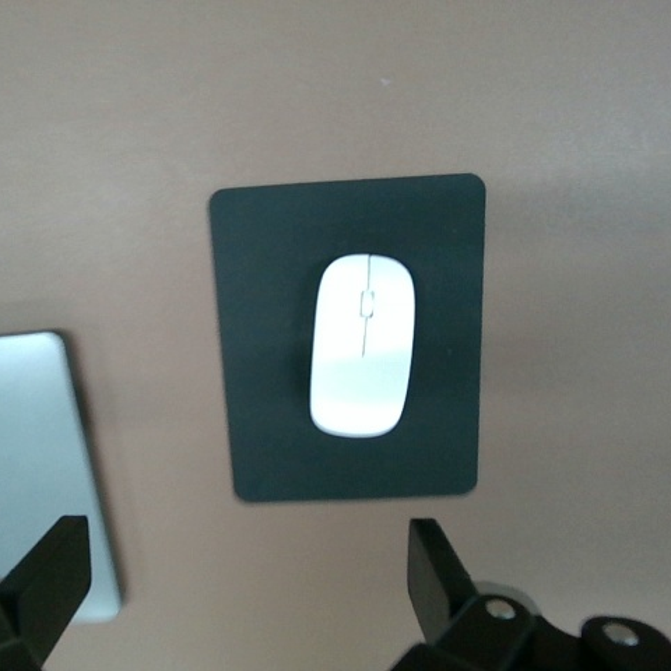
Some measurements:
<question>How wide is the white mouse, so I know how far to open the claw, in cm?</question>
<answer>approx. 5.9 cm</answer>
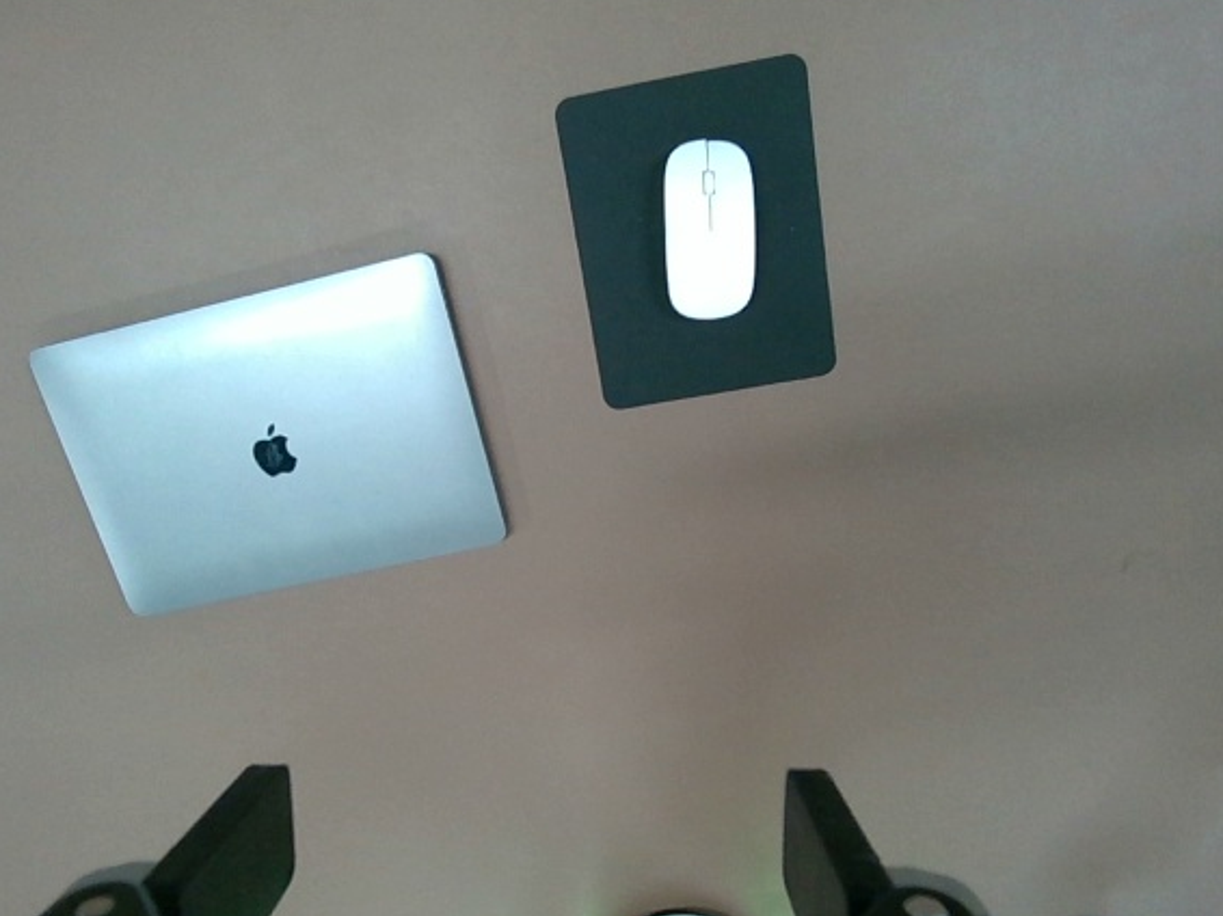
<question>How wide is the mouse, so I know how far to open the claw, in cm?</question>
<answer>approx. 5.8 cm</answer>
